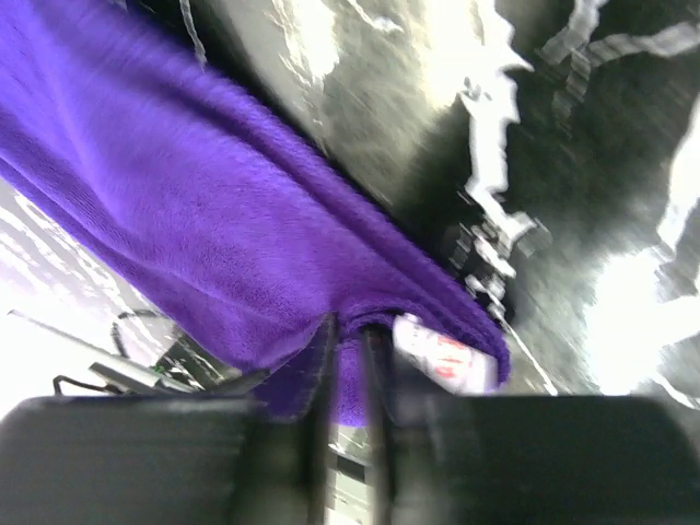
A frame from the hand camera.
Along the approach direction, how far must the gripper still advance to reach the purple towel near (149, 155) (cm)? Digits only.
3.0
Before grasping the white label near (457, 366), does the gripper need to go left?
no
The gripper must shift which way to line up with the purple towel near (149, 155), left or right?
left
